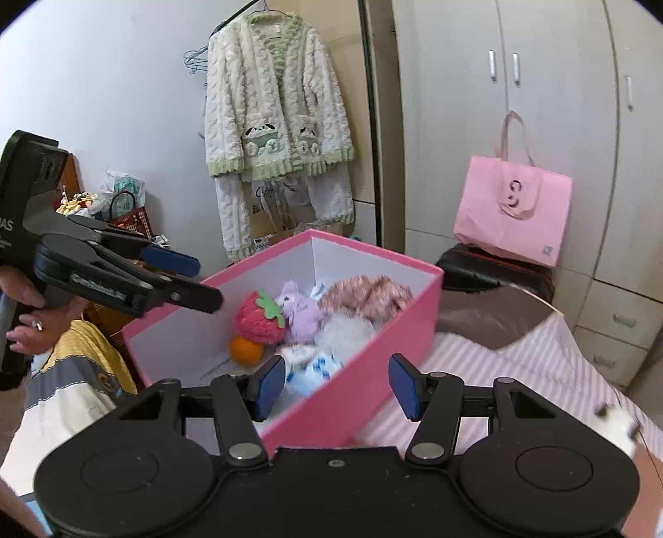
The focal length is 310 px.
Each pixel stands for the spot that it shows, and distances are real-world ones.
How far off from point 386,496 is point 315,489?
13mm

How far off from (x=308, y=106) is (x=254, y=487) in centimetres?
121.5

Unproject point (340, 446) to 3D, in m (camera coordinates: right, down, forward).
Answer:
(0.005, 0.144, 0.265)

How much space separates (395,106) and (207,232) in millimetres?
1154

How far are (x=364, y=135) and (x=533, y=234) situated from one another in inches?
30.48

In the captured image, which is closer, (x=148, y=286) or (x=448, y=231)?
(x=148, y=286)

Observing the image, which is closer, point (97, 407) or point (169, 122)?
point (97, 407)

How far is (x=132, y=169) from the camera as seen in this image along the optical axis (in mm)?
1146

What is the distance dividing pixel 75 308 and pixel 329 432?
0.223 m

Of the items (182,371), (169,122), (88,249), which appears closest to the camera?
(88,249)

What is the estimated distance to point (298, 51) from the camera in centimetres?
87.5

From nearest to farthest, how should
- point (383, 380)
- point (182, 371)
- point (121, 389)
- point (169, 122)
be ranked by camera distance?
point (383, 380)
point (182, 371)
point (121, 389)
point (169, 122)

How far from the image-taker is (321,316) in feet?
1.166

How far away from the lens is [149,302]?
0.508ft

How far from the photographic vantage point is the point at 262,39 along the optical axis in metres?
0.782

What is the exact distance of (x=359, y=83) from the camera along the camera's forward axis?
3.301 feet

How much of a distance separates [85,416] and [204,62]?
1417mm

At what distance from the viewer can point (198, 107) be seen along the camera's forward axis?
48.95 inches

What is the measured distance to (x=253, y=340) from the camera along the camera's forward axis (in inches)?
13.53

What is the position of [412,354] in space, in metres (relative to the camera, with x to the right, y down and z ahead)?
(0.082, 0.065, 0.320)

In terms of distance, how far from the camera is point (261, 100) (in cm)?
87.4

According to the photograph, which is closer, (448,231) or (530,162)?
(530,162)

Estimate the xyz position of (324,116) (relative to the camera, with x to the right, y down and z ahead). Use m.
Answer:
(-0.042, -0.666, 1.025)
